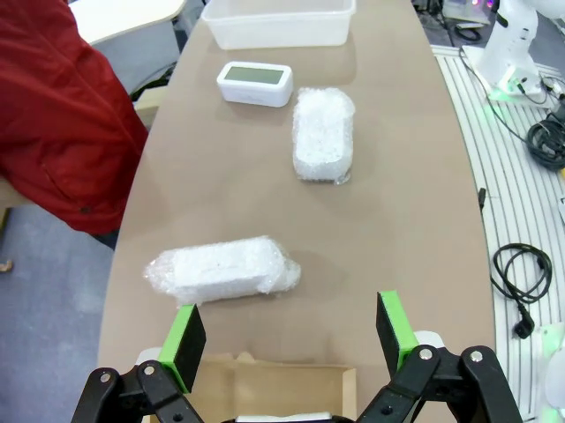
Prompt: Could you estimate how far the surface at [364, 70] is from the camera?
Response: About 59.9 cm.

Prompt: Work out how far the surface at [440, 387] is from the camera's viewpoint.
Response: About 8.7 cm.

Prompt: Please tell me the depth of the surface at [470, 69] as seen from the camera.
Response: About 76.4 cm.

